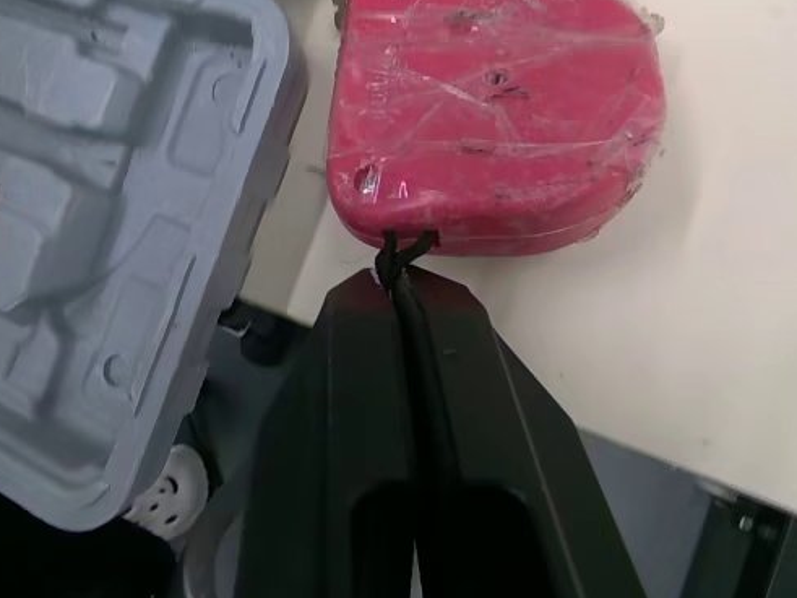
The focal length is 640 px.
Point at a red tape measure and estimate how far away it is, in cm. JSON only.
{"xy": [492, 103], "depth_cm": 10.5}
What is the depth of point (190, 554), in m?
0.20
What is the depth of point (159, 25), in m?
0.14
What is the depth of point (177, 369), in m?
0.13
